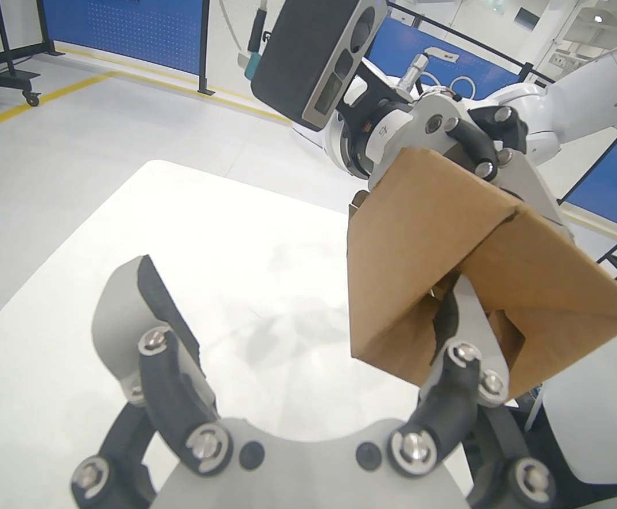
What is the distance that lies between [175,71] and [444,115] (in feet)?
10.96

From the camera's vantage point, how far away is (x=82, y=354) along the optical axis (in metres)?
0.29

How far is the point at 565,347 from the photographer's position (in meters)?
0.10

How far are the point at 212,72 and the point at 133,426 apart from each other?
3282mm

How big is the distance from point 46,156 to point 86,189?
1.302ft

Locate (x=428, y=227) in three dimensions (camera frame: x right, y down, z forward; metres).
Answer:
(0.047, -0.011, 0.105)

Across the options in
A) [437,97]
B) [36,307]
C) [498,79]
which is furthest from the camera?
[498,79]

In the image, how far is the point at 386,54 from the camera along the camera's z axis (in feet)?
8.04

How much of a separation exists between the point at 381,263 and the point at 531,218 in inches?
2.46

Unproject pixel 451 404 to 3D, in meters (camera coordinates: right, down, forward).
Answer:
(0.035, 0.037, 0.064)

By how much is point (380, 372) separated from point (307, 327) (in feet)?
0.41

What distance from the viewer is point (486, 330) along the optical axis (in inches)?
3.58

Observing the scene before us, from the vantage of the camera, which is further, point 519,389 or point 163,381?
point 519,389

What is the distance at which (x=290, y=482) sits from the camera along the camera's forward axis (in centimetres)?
5.1

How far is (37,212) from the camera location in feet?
3.81

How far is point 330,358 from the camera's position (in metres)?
0.39

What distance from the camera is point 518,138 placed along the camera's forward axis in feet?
0.43

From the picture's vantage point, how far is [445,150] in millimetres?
147

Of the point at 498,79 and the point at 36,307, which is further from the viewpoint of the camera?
the point at 498,79

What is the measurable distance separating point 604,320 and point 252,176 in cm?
194.4

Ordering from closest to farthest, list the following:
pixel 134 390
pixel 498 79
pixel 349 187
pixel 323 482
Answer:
pixel 323 482
pixel 134 390
pixel 349 187
pixel 498 79

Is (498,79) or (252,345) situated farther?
(498,79)

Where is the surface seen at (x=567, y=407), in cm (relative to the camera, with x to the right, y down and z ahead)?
(38.7, 22.8, 36.6)
